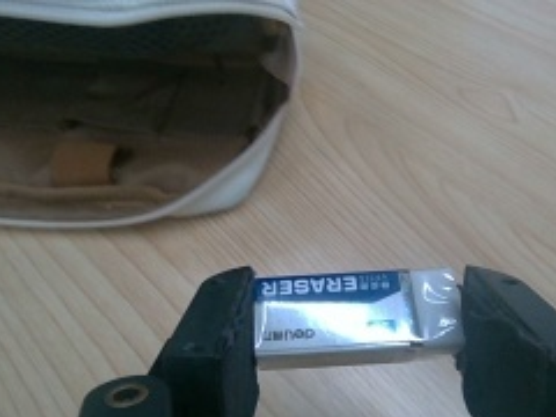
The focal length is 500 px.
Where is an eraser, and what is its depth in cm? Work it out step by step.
Pixel: (350, 318)
Endpoints: (256, 323), (460, 313)
Size in the image = √((460 - 256)² + (323 - 313)²) = 204 px
True size ≈ 3.7 cm
Distance from the camera = focal length · true size / size in the image = 500 · 3.7 / 204 = 9.1 cm
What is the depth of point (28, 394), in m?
0.17
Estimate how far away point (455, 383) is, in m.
0.16
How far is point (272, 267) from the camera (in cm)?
18.8
